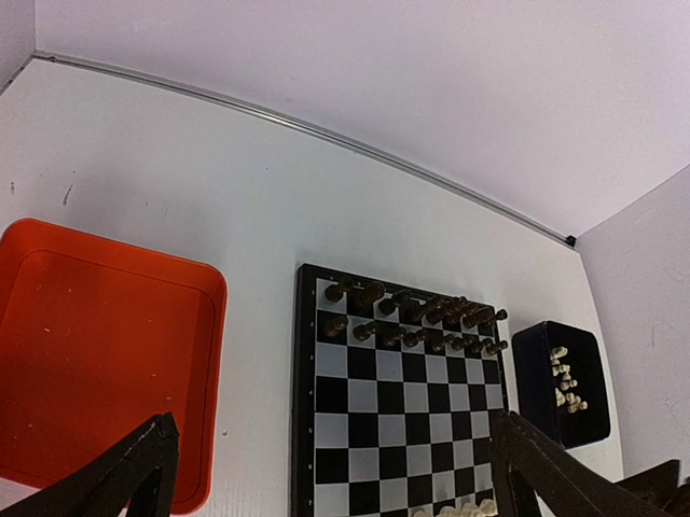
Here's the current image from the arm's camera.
<question>To move the orange tray @ 111,325 away from the middle of the image, do I slide it right or left?</question>
<answer>left</answer>
<question>If I poke the orange tray @ 111,325 on its right side, will it slide toward the centre of the photo?</question>
<answer>no</answer>
